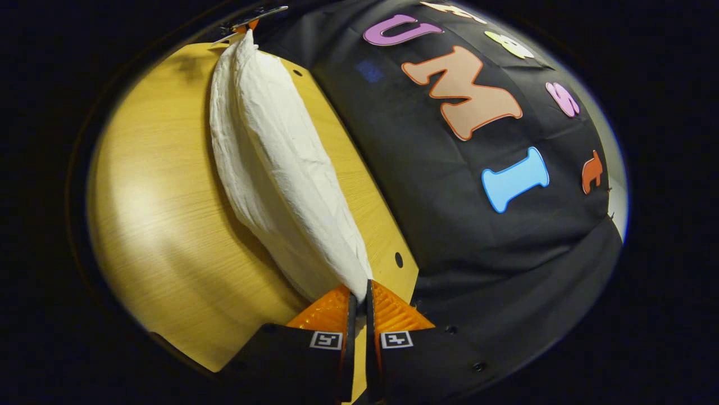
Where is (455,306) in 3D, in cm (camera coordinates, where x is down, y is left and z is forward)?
(52.5, -44.3, 62.7)

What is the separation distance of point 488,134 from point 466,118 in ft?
0.287

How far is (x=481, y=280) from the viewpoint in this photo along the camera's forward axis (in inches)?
23.41

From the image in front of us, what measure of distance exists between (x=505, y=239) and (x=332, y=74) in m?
0.964

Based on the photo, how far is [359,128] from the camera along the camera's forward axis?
593 millimetres

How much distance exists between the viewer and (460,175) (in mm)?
479

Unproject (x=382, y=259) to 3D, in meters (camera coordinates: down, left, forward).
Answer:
(0.151, -0.058, 0.441)

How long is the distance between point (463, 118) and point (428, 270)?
2.085ft

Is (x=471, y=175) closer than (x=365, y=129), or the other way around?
(x=471, y=175)

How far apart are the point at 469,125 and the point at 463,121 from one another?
22 mm

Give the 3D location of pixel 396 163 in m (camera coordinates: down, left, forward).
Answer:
(-0.158, -0.119, 0.560)

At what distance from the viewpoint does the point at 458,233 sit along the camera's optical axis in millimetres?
535

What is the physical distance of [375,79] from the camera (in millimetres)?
484

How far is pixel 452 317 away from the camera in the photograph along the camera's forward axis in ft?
1.939

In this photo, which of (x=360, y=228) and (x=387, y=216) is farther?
(x=387, y=216)

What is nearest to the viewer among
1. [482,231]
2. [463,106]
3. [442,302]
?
[463,106]

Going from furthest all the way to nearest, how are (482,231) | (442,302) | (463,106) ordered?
(442,302)
(482,231)
(463,106)

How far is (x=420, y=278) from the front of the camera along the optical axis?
0.671 metres

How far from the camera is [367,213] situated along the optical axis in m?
0.470

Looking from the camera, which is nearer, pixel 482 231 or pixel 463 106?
pixel 463 106

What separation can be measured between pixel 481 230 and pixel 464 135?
0.349m

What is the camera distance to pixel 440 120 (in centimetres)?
44.9

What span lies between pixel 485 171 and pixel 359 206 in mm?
402
